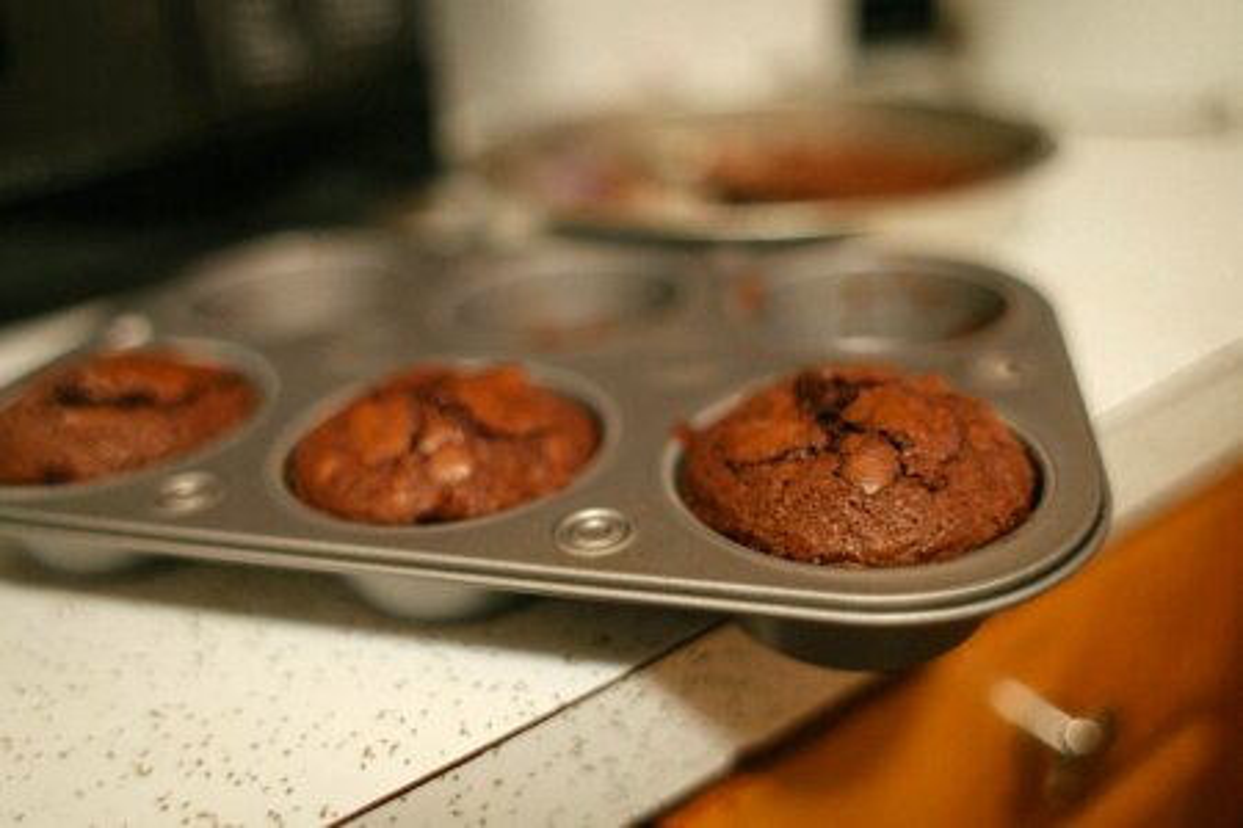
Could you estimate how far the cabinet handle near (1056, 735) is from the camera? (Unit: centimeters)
The cabinet handle near (1056, 735) sits about 36.2 centimeters away.
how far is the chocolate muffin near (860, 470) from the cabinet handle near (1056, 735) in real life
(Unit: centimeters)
8.7 centimeters
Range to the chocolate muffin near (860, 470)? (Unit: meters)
The depth is 0.320 meters.
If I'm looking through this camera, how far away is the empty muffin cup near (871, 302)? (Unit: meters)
That's 0.421 meters.
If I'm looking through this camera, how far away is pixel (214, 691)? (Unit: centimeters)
About 31.7 centimeters.
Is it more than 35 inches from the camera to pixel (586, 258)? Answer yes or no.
No.
